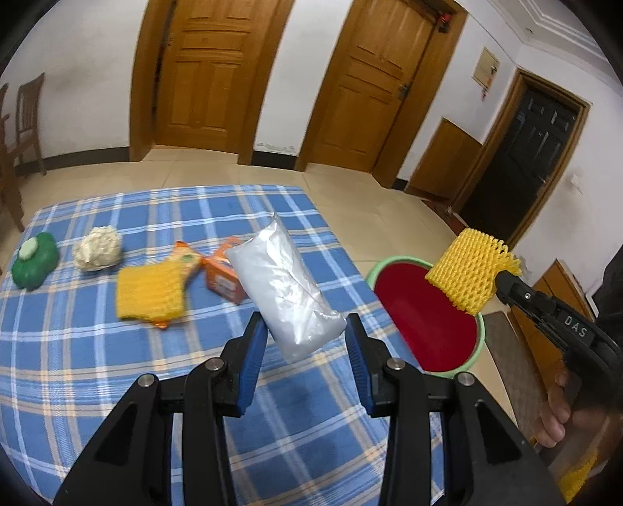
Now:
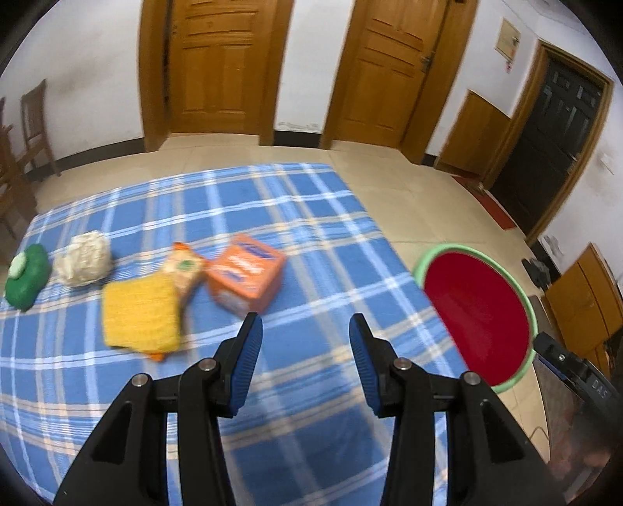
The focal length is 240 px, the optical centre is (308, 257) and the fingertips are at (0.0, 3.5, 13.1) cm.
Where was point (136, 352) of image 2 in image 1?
[143, 323]
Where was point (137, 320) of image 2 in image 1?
[150, 296]
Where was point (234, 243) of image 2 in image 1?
[227, 242]
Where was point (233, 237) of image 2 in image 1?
[223, 240]
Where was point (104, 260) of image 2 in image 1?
[117, 250]
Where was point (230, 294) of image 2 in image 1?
[223, 278]
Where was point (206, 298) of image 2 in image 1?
[202, 284]
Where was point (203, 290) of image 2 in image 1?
[200, 278]
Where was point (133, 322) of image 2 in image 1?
[146, 297]
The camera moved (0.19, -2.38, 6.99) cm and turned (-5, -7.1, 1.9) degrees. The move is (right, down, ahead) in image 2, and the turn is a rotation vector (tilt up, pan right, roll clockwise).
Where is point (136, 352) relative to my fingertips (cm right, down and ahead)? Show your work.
In image 1: (143, 323)
Lens distortion: too large to triangulate
Depth by eye ≈ 14.8 cm
Right of the camera ≈ -14.2 cm
Down from the camera ≈ 7.9 cm
Offset = (right, down, depth) - fingertips = (-14.2, 7.9, 14.8) - (0.0, 3.5, 13.1) = (-14.2, 4.4, 1.7) cm
Between the fingers? no
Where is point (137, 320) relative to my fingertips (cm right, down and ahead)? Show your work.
In image 1: (150, 296)
Lens distortion: too large to triangulate
Depth by eye ≈ 13.9 cm
Right of the camera ≈ -12.6 cm
Down from the camera ≈ 4.7 cm
Offset = (right, down, depth) - fingertips = (-12.6, 4.7, 13.9) - (0.0, 3.5, 13.1) = (-12.6, 1.2, 0.8) cm
Between the fingers? no
